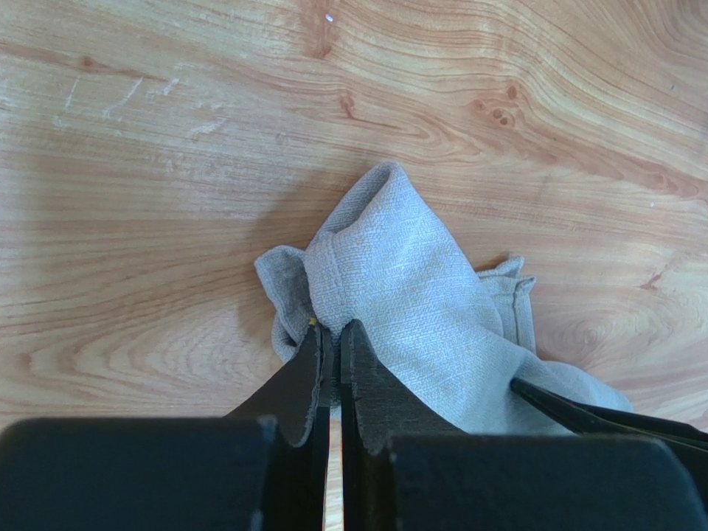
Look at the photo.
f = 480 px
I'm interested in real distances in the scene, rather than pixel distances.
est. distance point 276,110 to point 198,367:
0.09 m
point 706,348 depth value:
0.41 m
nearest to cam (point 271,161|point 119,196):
Point 119,196
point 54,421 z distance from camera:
0.03 m
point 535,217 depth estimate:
0.23 m
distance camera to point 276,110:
0.15 m
